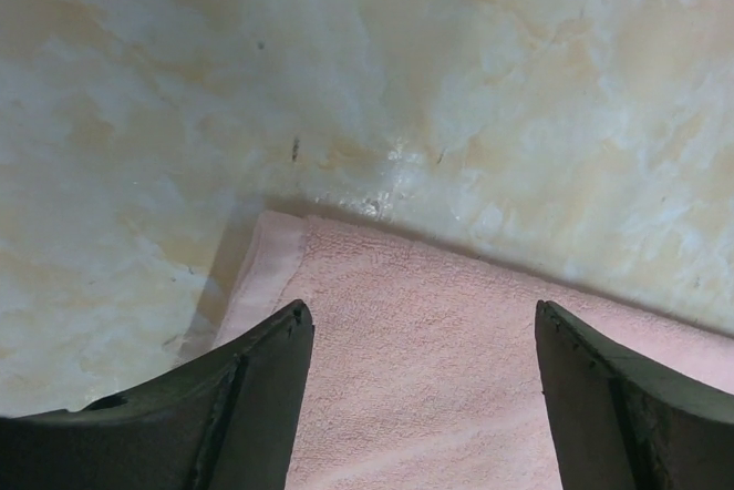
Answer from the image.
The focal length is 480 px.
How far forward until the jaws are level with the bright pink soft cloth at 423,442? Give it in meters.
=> 0.006m.
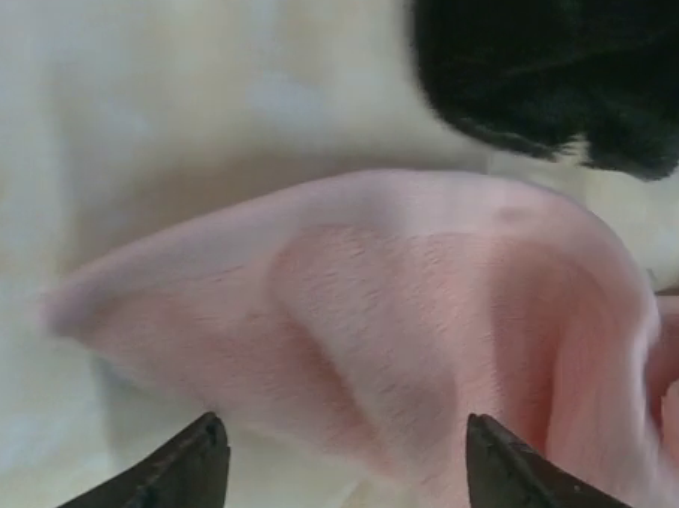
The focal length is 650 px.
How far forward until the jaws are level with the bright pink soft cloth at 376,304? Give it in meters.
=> 0.029m.
